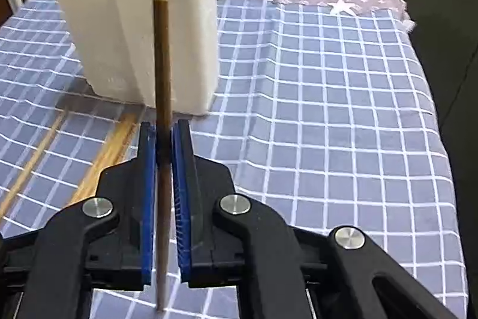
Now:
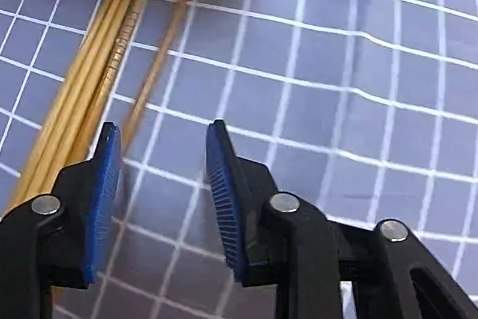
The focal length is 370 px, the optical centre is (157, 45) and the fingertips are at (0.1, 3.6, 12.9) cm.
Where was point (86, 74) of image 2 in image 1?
[105, 161]
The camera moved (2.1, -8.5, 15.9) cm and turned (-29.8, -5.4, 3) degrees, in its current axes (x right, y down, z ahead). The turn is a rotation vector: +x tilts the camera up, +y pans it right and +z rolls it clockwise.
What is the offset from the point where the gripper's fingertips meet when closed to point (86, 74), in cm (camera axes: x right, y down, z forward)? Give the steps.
Match in image 1: (105, 161)
Lens distortion: small
Corrected for the turn = (105, 161) rotated by (29.8, 5.4, -3) degrees = (143, -35)
Parallax in y = -35 - 74 = -109 px
Pixels from centre = -35 - 45 = -80 px
Depth = (focal length × move down - pixels from centre × move ahead) / parallax = (370 × (-8.5) - (-80) × 15.9) / (-109) = (-3145 - (-1272)) / (-109) = -1873 / (-109) = 17.2 cm
Right of the camera = (x - centre x) × depth / focal length = (86 - 157) × 17.2 / 370 = -3.3 cm
Down from the camera = (y - centre y) × depth / focal length = (74 - 45) × 17.2 / 370 = 1.3 cm
From the fingertips = (right, down, depth) - fingertips = (-3.3, 1.3, 17.2) - (0.1, 3.6, 12.9) = (-3.4, -2.3, 4.3) cm
Would the fingertips close on that exact spot? no
